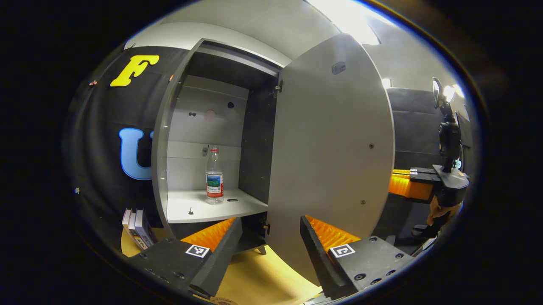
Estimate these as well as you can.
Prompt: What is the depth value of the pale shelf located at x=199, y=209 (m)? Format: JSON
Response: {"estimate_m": 0.363}

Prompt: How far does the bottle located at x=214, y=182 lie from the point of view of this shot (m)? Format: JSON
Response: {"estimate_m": 0.438}

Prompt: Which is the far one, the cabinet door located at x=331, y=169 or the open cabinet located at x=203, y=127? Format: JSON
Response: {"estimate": "open cabinet"}

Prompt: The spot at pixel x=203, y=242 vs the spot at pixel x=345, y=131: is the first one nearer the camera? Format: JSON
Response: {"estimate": true}

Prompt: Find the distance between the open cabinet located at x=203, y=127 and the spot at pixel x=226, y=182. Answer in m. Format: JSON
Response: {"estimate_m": 0.327}

